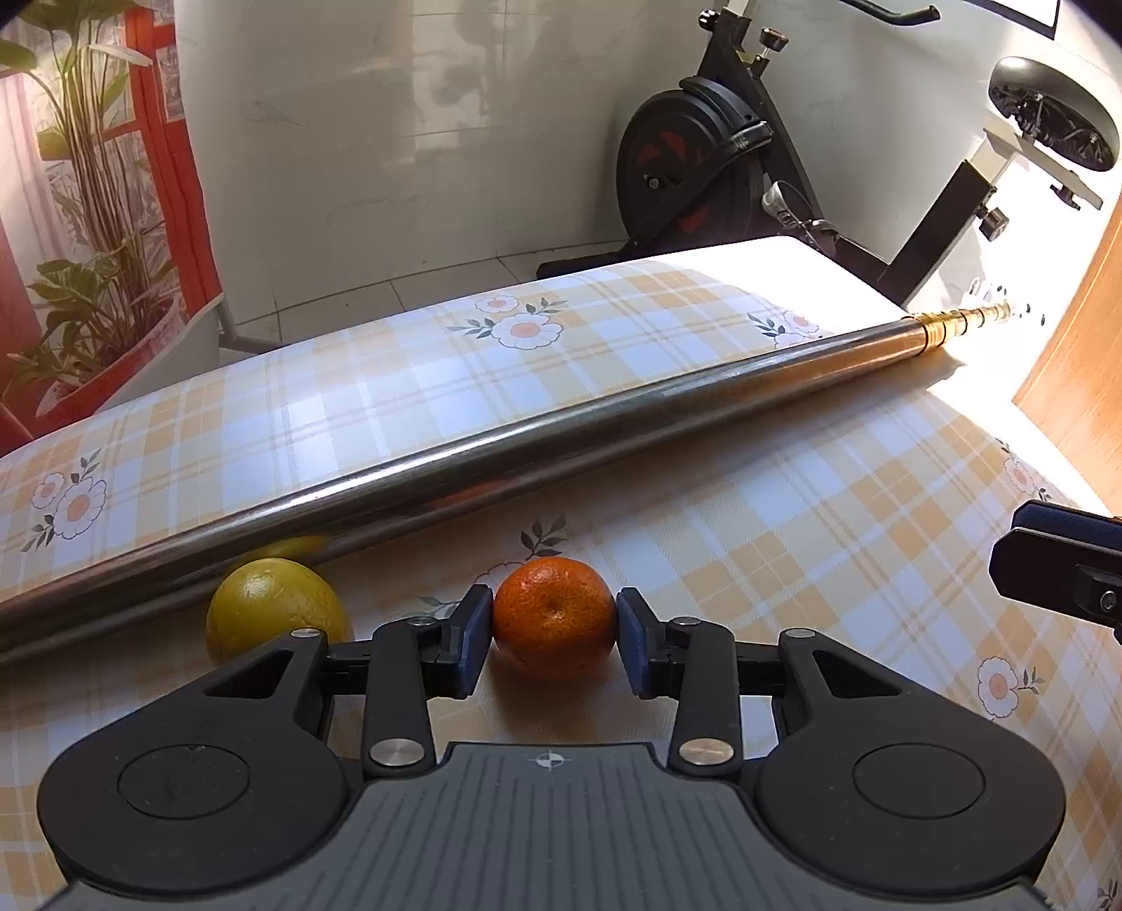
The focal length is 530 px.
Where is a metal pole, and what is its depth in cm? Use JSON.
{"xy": [561, 435], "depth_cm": 20.1}
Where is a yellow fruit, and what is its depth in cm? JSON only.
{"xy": [277, 617], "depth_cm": 12.7}
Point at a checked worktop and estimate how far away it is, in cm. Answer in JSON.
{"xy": [806, 561], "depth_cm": 19.7}
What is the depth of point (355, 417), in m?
0.24
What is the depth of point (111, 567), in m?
0.14
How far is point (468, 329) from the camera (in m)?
0.29
